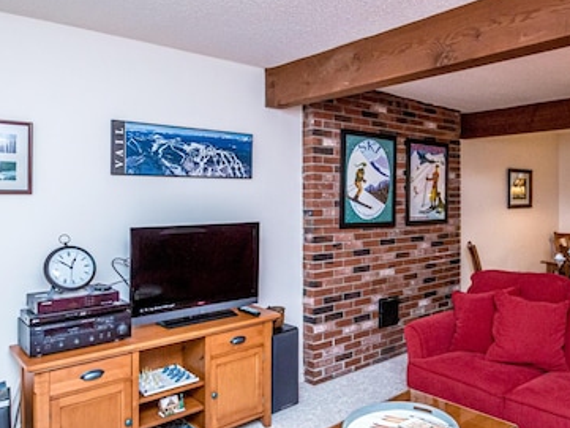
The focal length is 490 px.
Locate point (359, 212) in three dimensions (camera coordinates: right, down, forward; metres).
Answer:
(0.62, -0.01, 3.94)

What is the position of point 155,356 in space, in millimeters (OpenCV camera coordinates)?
(-737, 837, 3052)

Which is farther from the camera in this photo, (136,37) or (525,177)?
(525,177)

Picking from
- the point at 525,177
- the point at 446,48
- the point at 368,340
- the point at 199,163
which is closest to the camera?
the point at 446,48

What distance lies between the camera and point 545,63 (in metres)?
3.05

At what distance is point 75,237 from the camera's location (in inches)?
114

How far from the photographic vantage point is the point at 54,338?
247cm

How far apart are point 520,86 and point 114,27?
2.95 meters

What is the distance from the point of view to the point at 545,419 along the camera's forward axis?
2106 millimetres

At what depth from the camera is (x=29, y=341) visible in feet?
8.06

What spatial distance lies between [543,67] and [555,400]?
2.21 metres

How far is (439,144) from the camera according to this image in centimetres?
458

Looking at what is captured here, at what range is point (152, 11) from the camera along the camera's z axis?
99.8 inches

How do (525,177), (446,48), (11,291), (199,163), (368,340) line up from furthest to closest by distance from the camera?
1. (525,177)
2. (368,340)
3. (199,163)
4. (11,291)
5. (446,48)

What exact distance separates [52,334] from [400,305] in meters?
2.76

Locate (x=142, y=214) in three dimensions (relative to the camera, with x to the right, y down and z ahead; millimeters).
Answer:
(-824, -3, 3092)

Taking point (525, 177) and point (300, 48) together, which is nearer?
point (300, 48)

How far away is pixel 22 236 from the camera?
2.76 meters

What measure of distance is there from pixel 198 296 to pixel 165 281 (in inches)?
9.1

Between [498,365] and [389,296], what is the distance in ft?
5.18

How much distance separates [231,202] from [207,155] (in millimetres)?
360

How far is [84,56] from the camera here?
114 inches

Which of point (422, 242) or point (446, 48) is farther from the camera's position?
point (422, 242)
